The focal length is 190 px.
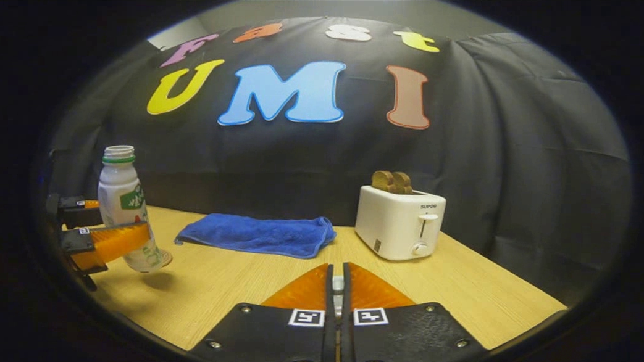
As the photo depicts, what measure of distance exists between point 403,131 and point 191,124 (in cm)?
67.4

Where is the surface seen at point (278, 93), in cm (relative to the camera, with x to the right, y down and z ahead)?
(-12.6, -29.4, 47.1)

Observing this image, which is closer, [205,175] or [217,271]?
[217,271]

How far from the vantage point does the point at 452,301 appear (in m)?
0.167

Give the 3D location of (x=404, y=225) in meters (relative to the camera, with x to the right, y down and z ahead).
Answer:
(0.154, 0.090, 0.314)

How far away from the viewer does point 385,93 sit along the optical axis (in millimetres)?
480

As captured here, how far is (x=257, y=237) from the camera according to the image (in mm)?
352

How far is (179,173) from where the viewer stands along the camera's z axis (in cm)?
49.4

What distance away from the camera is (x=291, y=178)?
0.499m

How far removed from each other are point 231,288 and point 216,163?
0.418 meters

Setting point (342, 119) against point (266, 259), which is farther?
point (342, 119)

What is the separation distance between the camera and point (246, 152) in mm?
486

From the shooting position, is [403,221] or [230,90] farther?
[230,90]

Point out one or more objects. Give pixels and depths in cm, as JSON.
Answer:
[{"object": "lid", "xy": [336, 285], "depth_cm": 9.7}]

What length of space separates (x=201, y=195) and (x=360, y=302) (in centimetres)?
59.3

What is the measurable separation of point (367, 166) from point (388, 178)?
0.100 metres

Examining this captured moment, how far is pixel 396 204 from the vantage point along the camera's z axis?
32.3cm

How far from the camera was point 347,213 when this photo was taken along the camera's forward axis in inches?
20.43
